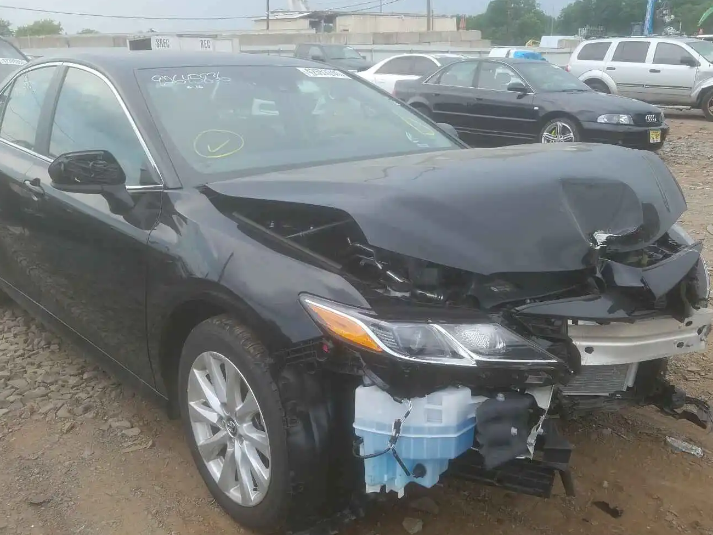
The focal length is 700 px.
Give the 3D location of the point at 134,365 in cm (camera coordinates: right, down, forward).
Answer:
(-94, 42, 293)

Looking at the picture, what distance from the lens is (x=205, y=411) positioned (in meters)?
2.55

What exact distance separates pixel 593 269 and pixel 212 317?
1.29 m

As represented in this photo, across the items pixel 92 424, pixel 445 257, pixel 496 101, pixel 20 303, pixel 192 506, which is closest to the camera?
pixel 445 257

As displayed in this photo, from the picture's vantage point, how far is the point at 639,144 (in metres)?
9.85

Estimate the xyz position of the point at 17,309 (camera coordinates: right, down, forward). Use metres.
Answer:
(-2.27, 0.28, 4.63)

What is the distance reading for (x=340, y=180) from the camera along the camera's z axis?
2444 millimetres

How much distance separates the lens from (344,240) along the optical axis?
92.0 inches

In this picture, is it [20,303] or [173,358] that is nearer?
[173,358]

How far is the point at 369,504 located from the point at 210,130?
1664 mm

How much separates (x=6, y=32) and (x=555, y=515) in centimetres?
6221

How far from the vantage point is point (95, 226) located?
9.67 feet

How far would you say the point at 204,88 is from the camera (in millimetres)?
3134

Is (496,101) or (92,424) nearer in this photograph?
(92,424)

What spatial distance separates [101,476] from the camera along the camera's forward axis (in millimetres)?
2898

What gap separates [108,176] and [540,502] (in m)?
2.11

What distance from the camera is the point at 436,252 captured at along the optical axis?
209 cm

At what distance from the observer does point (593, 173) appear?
248 centimetres

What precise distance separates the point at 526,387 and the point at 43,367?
2.86m

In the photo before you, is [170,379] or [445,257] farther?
[170,379]

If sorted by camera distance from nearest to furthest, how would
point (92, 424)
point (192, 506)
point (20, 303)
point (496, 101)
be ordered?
1. point (192, 506)
2. point (92, 424)
3. point (20, 303)
4. point (496, 101)

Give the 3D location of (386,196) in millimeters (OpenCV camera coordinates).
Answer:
(97, -227, 2218)

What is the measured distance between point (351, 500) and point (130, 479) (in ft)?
3.65
